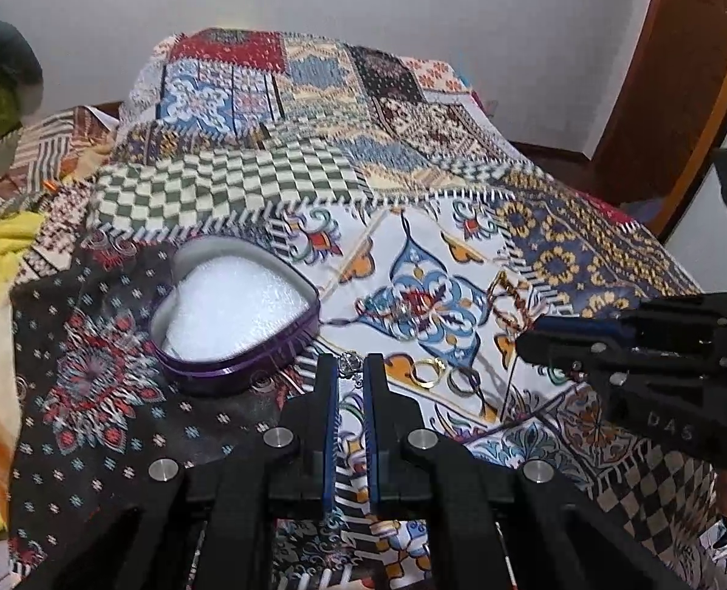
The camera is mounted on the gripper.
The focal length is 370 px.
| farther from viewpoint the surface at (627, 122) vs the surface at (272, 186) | the surface at (627, 122) |
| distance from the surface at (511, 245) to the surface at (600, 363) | 21.0 centimetres |
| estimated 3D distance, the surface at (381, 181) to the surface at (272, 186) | 10.3 centimetres |
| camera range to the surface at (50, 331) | 20.2 centimetres |
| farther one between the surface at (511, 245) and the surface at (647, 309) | the surface at (511, 245) |
